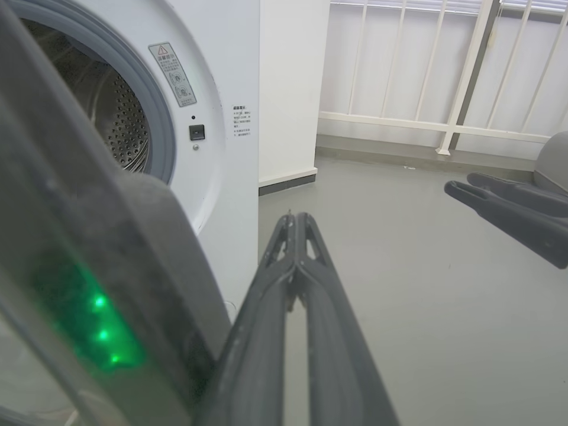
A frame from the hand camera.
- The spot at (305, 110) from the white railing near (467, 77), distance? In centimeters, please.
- 101.4 cm
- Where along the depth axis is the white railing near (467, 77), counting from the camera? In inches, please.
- 58.9 in
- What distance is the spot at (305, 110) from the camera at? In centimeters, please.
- 122.0 cm
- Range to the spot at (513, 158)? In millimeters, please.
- 1647 mm
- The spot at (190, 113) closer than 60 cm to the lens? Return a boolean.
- true
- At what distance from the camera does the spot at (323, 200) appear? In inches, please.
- 50.0 in
